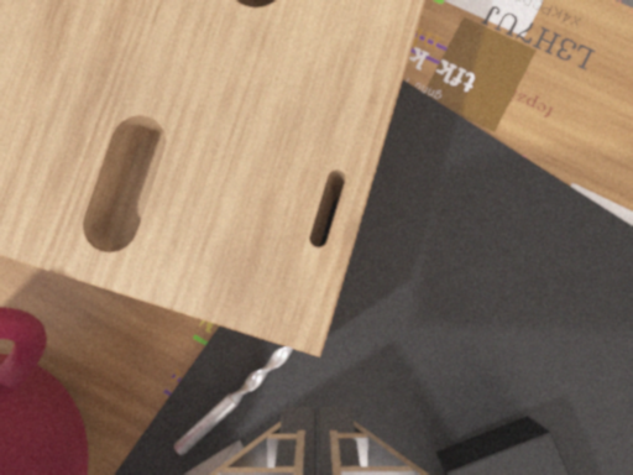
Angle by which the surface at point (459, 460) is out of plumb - 1 degree
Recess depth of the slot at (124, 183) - 1.6 centimetres
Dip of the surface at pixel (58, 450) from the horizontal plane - 87 degrees
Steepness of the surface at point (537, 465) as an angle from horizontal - 0 degrees
